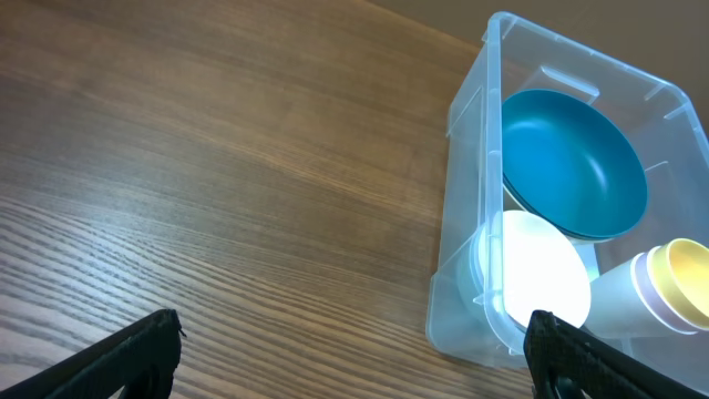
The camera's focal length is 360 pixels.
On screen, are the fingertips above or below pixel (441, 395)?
above

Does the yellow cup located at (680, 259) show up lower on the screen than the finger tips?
no

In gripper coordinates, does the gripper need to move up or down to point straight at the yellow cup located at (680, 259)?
down

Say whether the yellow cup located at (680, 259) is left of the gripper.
no

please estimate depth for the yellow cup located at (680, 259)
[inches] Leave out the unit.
12.3

